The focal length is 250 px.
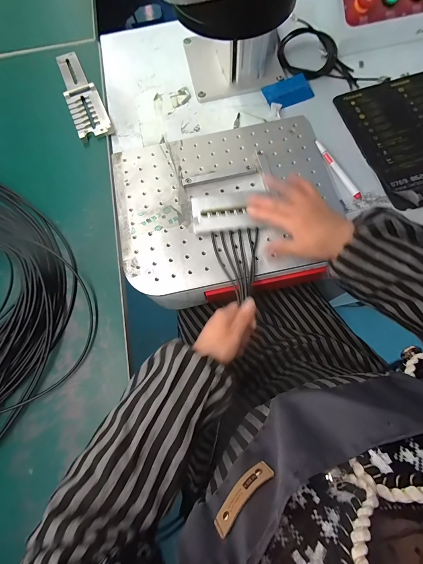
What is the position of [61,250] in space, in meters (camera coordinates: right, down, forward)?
(-0.228, -0.047, 0.381)

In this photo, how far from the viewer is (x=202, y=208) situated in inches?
14.97

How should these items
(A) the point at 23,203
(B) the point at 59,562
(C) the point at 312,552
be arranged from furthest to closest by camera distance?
(A) the point at 23,203 → (B) the point at 59,562 → (C) the point at 312,552

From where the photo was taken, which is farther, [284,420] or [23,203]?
[23,203]

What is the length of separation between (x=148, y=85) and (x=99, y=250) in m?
0.34

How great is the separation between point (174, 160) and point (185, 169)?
2.7 centimetres

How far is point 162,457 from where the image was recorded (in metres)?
0.24

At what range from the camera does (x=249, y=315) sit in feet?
1.02

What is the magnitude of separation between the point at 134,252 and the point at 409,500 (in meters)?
0.38

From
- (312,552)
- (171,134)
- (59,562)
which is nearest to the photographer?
(312,552)

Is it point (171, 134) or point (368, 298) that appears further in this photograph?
point (171, 134)

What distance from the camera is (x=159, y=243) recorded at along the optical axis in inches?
15.07

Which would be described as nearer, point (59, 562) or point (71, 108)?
point (59, 562)

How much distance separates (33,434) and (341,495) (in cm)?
34.6

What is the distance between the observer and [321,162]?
1.343 ft

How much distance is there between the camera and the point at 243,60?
0.44m

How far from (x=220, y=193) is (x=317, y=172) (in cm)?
16.1

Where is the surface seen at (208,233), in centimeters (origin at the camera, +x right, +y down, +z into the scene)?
(-0.5, -7.3, 37.5)

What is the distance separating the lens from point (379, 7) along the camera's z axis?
45.6cm

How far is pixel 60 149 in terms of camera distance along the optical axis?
445 mm

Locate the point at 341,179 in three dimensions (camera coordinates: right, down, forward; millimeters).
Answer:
(208, -164, 400)

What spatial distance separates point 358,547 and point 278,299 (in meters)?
0.41

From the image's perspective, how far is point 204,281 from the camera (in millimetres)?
364
